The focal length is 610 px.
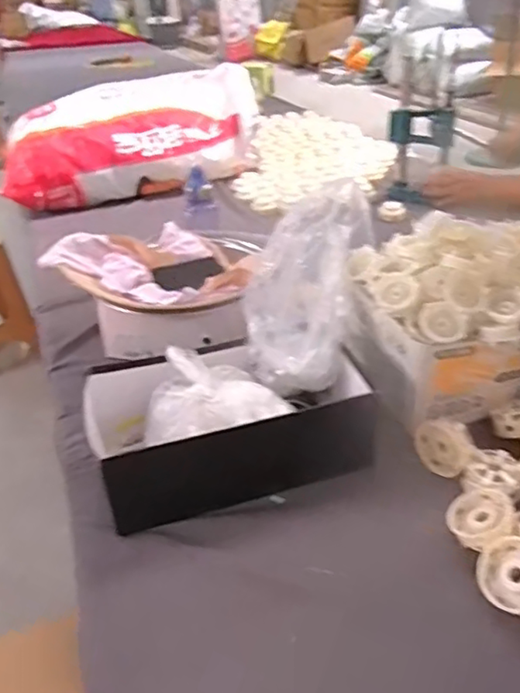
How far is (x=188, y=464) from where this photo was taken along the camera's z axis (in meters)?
0.668

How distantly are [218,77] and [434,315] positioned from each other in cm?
127.8

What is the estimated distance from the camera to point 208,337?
0.927 meters

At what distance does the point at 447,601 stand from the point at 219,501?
26.1 cm

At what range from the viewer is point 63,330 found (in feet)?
3.460

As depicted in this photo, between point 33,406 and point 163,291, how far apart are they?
1.104 m

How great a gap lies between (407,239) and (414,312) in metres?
0.118

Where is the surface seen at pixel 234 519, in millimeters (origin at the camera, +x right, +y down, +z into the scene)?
(-29, 196, 696)

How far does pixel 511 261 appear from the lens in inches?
29.31

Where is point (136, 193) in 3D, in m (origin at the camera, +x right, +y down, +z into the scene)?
(-0.331, -0.409, 1.619)

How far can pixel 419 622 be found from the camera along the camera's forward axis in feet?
1.941

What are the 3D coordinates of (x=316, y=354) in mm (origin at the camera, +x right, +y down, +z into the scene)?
(72, 9, 770)

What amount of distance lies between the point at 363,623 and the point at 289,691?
95 millimetres

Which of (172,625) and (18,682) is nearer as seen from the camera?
(172,625)

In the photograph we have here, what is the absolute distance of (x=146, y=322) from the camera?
3.178 ft

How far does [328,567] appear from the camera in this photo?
64.0 cm

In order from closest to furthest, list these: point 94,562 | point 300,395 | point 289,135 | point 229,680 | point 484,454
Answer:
point 229,680
point 94,562
point 484,454
point 300,395
point 289,135

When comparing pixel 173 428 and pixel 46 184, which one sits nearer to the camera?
pixel 173 428

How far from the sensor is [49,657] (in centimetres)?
108.2

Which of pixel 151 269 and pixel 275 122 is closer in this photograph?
pixel 151 269

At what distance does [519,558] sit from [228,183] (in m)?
1.304

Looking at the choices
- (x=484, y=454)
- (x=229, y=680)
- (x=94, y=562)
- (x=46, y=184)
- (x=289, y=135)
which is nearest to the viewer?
(x=229, y=680)

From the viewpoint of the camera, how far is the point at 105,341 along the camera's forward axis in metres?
0.990
